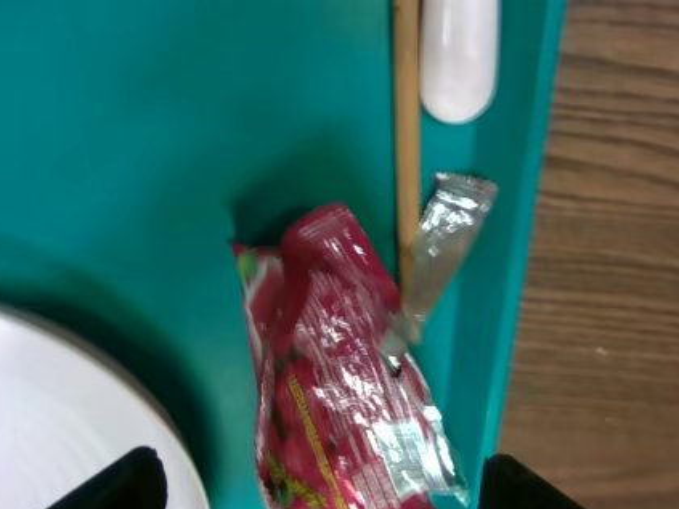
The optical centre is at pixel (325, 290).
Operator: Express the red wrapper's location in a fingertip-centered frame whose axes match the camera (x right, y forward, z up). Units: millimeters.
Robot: 2, 75, -32
